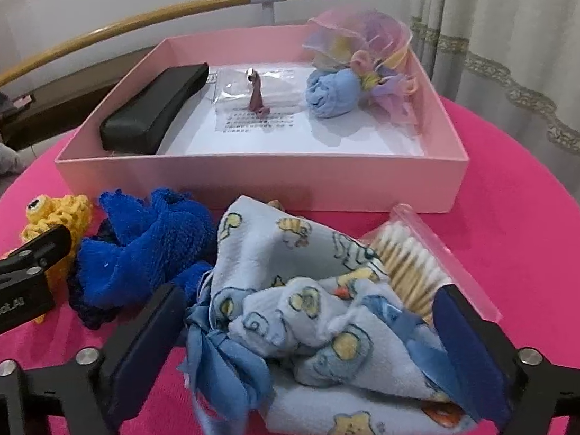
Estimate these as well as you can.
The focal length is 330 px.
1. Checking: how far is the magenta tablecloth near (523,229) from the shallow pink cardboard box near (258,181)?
7.2 in
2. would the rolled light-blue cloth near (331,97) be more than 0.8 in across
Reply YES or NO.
YES
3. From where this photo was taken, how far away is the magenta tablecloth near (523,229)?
7.6 in
